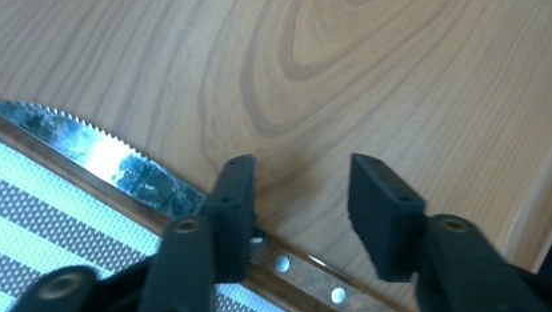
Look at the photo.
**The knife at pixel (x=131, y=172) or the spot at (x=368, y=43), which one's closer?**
knife at pixel (x=131, y=172)

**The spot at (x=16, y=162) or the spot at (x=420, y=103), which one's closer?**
spot at (x=16, y=162)

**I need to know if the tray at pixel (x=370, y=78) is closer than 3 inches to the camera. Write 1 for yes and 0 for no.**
0

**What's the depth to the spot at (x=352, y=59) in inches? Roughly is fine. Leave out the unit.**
5

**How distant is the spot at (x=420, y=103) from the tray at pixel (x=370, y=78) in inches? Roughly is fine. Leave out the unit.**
1

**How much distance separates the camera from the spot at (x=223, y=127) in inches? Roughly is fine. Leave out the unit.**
5

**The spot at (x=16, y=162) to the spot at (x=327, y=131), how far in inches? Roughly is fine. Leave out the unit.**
5

